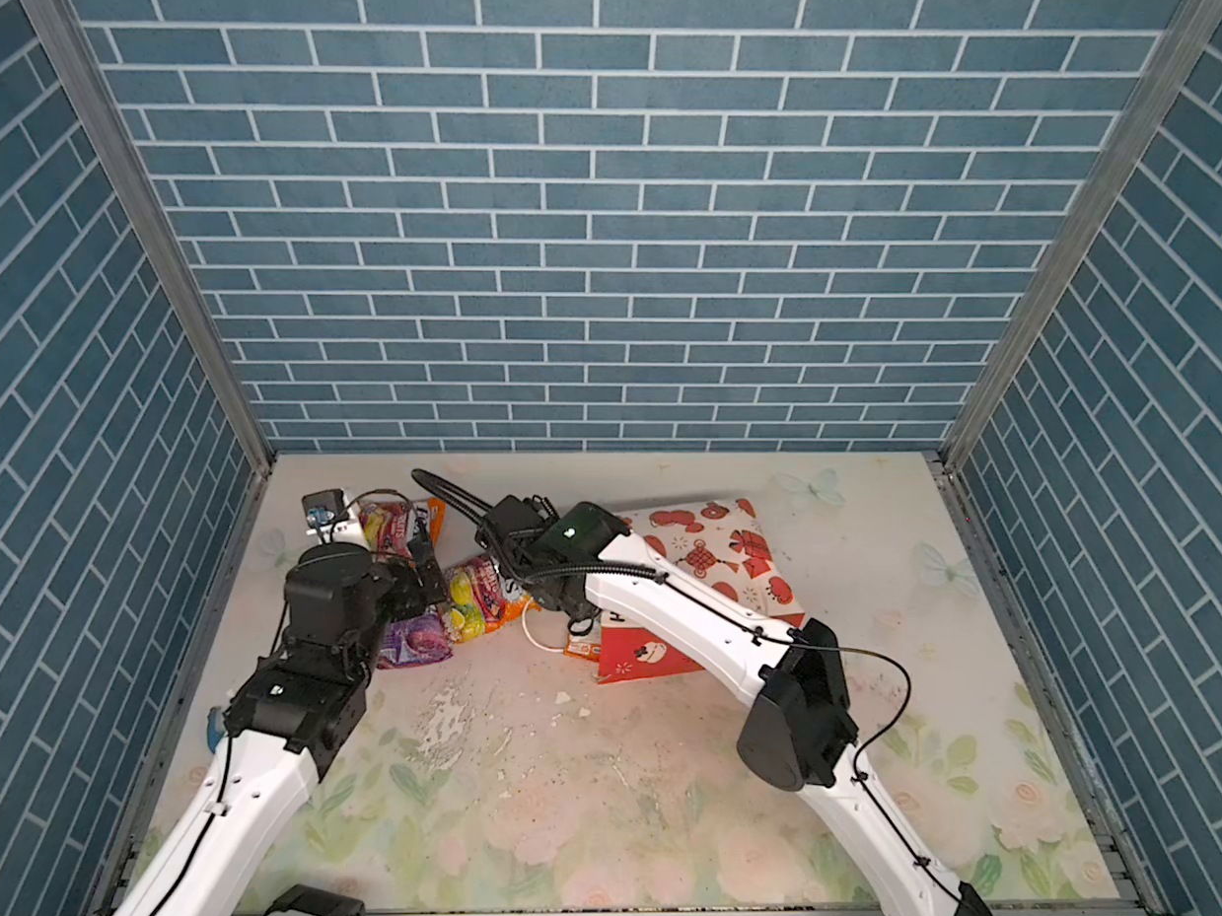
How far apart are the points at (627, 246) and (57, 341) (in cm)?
69.1
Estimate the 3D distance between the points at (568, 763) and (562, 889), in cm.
14.4
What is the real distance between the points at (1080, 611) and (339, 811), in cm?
98.7
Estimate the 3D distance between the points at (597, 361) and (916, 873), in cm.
79.6
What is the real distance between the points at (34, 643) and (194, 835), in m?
0.440
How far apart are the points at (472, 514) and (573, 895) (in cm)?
44.2
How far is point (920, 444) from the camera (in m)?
1.280
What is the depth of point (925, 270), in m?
1.020
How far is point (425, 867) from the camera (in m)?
0.825
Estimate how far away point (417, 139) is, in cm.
89.0
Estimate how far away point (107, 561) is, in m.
0.879
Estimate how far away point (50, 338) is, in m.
0.785
